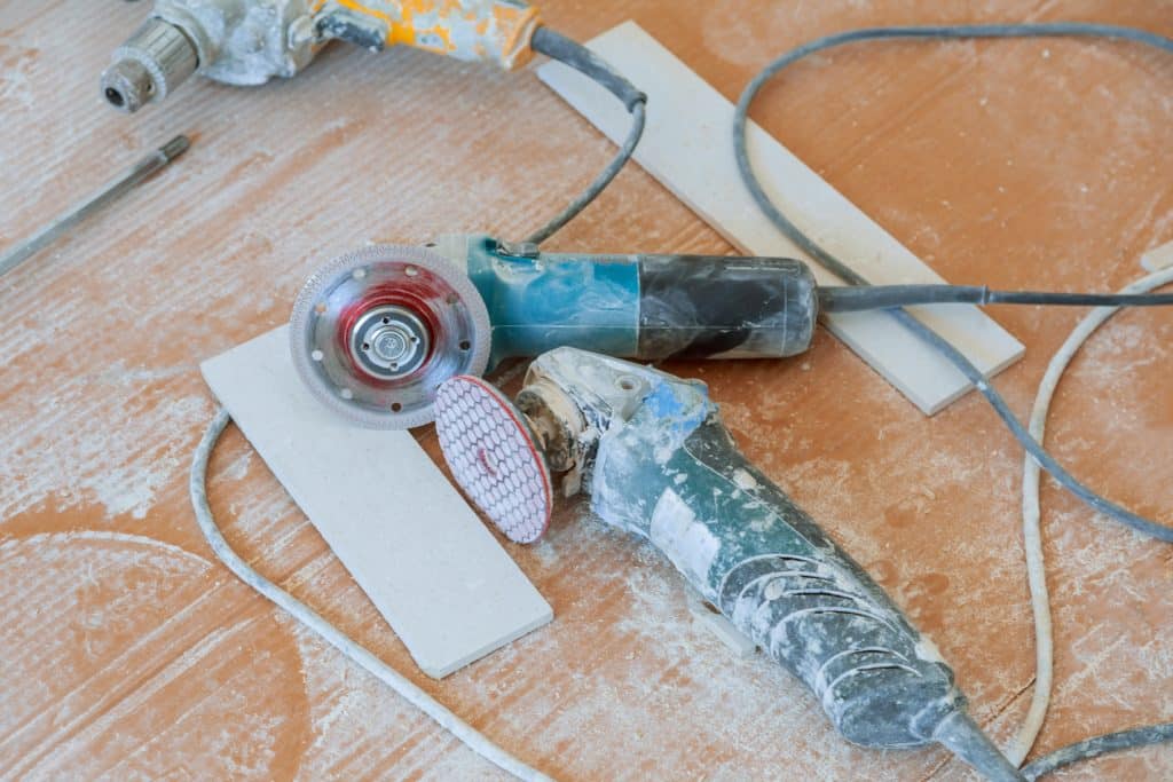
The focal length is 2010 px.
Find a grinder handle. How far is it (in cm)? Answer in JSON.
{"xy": [646, 305], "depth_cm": 115.0}
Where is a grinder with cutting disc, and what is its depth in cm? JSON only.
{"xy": [525, 310], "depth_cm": 114.5}
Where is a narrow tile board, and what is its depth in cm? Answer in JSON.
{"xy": [797, 195], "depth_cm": 128.1}
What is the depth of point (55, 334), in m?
1.204
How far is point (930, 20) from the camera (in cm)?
139.0
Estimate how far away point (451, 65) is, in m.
1.349
